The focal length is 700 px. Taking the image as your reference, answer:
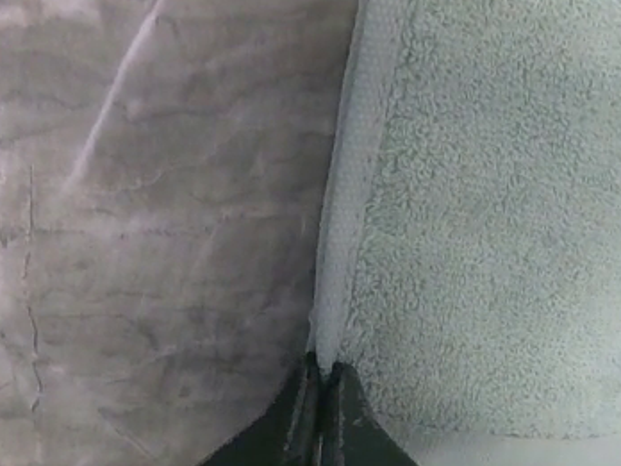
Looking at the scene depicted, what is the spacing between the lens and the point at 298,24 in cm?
12.8

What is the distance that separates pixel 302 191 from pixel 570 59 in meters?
0.059

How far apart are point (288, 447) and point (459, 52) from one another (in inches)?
3.15

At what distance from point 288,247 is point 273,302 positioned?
0.48 inches

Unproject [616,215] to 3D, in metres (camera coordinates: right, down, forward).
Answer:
(0.068, -0.004, 0.151)

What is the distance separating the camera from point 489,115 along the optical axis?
13.8 centimetres

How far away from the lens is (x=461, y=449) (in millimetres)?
163

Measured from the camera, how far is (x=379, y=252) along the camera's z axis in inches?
5.61

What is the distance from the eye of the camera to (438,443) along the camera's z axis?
161 mm

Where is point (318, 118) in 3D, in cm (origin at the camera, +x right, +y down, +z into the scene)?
(0.2, -2.1, 13.4)

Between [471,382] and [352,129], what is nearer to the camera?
[352,129]

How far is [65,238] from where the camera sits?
129mm

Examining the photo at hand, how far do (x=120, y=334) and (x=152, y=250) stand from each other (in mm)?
18

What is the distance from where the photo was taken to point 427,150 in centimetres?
13.8

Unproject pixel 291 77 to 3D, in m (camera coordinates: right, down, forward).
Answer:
(-0.003, -0.028, 0.130)

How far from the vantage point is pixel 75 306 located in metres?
0.133

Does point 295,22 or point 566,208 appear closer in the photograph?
point 295,22

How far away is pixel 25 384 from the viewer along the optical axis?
135mm

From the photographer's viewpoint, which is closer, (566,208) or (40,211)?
(40,211)

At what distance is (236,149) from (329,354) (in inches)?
1.89

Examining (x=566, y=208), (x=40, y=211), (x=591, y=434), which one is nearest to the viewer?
(x=40, y=211)

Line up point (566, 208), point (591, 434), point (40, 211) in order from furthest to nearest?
point (591, 434), point (566, 208), point (40, 211)
